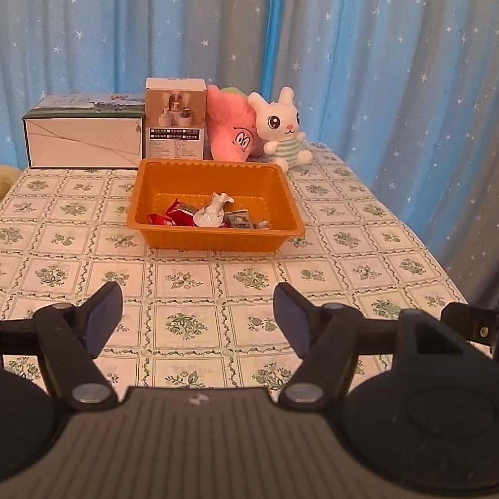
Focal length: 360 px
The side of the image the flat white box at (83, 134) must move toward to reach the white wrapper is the right.
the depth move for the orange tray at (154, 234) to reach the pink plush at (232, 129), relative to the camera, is farther
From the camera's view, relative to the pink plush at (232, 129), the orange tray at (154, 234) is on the left.
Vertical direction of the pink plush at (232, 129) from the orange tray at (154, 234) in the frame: up
